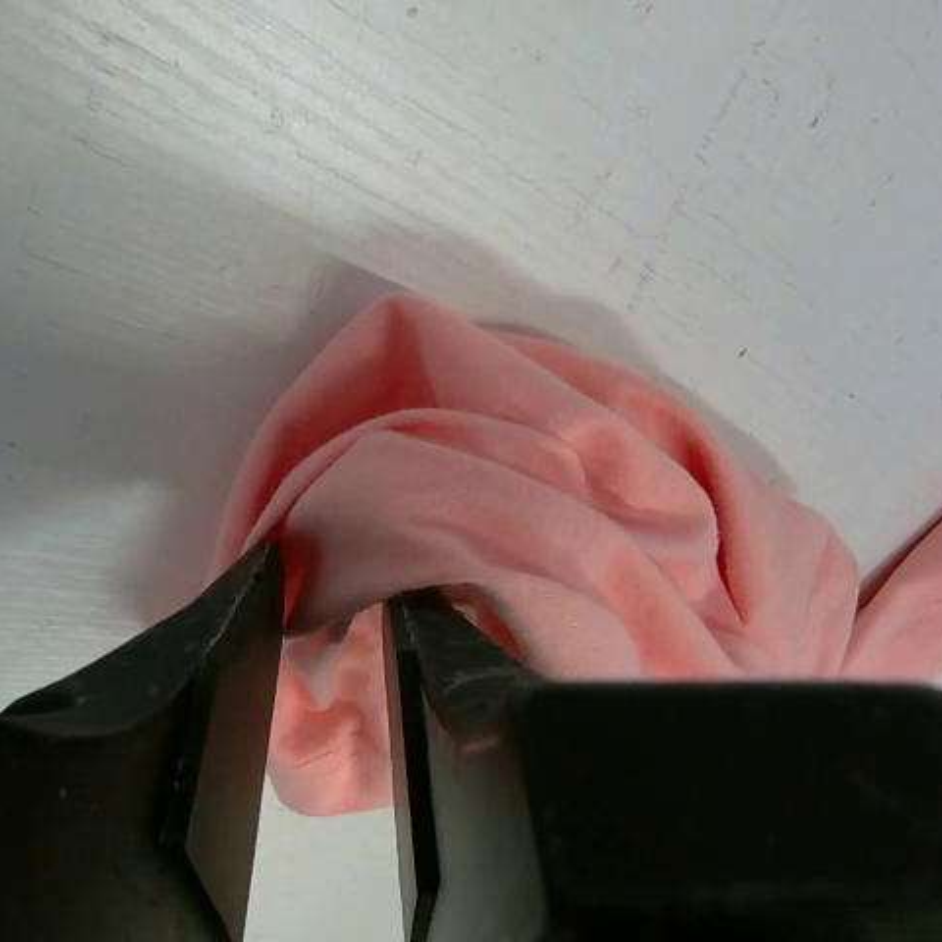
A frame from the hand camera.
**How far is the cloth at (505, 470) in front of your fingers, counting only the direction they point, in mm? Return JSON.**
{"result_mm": 8}

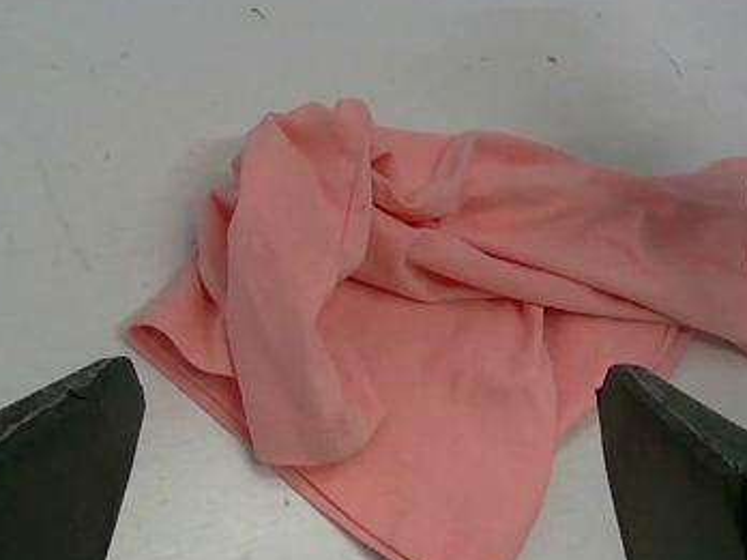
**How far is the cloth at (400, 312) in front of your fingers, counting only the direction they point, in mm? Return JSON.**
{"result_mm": 186}

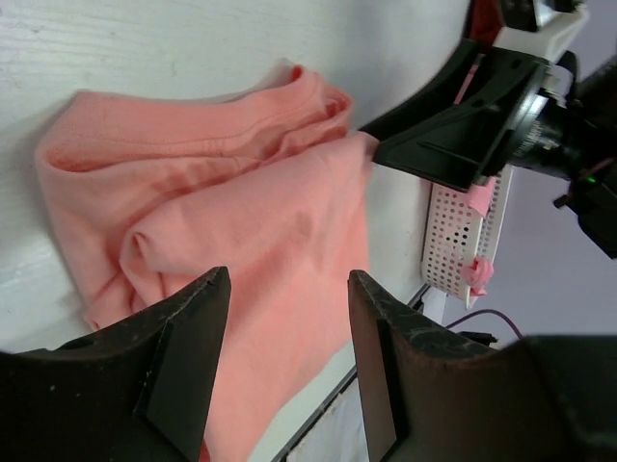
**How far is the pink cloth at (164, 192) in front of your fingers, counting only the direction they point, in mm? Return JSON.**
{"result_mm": 54}

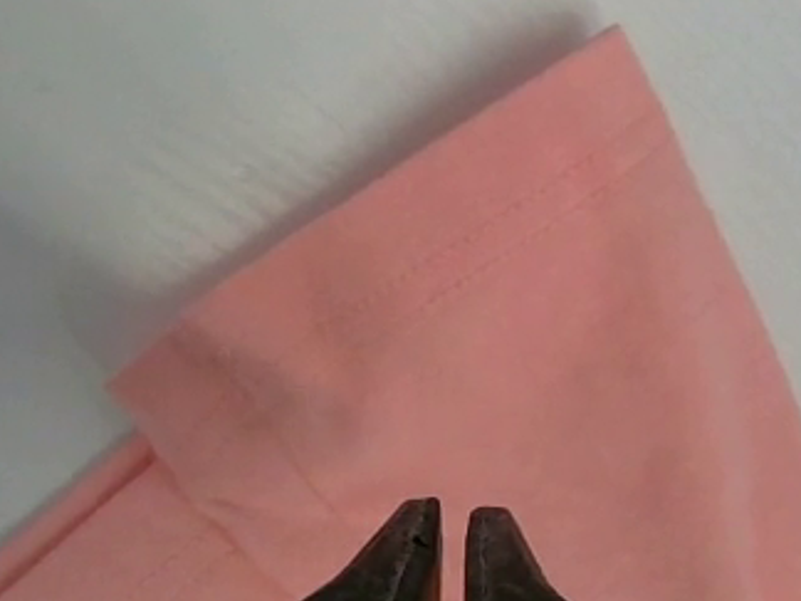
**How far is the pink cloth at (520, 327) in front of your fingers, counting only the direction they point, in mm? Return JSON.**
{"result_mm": 60}

